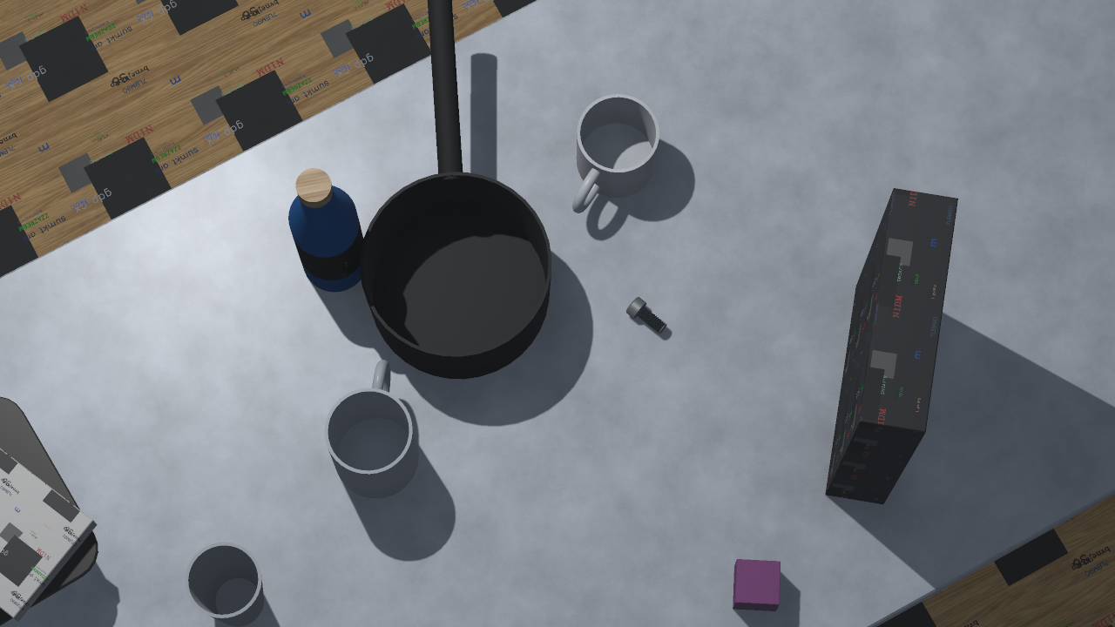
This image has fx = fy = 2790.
From where the picture was taken, the spot at pixel x=465, y=359 is about 2.46 m away.
Seen from the camera, the bolt at x=645, y=314 lies at a depth of 2.54 m.
The depth of the bottle at x=326, y=232 is 2.40 m.
The distance between the lens and the pot at x=456, y=252 is 2.56 m.
The distance from the bolt at x=645, y=314 to the bottle at x=326, y=232 is 0.32 m.
The actual distance between the pot at x=456, y=252 and the mug at x=615, y=148 is close to 0.18 m.
